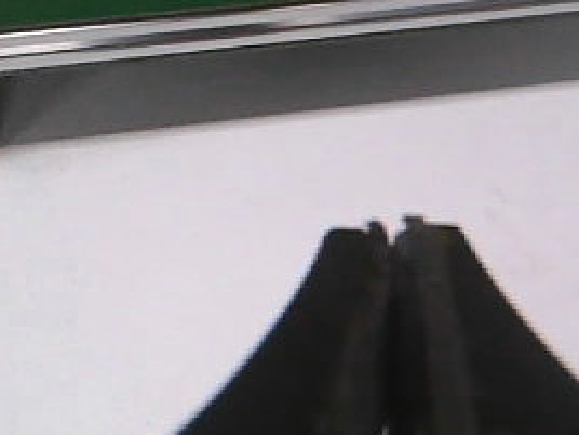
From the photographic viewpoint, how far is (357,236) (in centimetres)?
11.8

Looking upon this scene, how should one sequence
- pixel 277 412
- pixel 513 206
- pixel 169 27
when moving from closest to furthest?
pixel 277 412
pixel 169 27
pixel 513 206

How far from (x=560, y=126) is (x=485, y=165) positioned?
3.7 centimetres

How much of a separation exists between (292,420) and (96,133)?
0.340 meters

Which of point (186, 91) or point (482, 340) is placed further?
point (186, 91)

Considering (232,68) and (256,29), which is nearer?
(256,29)

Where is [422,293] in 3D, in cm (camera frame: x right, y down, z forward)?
(1.2, 0.7, 10.0)

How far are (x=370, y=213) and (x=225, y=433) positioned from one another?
1.042 ft

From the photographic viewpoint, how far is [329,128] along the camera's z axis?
0.412 metres

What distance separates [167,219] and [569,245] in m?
0.147

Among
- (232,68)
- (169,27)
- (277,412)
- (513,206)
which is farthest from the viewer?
(232,68)

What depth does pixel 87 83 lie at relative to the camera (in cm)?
41.9

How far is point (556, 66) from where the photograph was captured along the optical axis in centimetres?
42.5

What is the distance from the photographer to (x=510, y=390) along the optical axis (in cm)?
8.4

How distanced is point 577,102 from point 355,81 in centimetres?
9.0

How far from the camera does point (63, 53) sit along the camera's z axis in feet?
1.170

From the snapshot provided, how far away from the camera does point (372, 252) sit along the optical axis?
4.40 inches

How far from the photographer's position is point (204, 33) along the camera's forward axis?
355 mm

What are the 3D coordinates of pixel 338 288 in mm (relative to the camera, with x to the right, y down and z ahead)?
(5, 7, 104)

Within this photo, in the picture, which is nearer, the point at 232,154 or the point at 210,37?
the point at 210,37

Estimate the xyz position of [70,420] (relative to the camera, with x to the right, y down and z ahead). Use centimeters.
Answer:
(-6.9, 6.3, 36.3)

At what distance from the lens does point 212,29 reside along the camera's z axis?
1.164ft

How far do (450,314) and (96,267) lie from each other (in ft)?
0.988
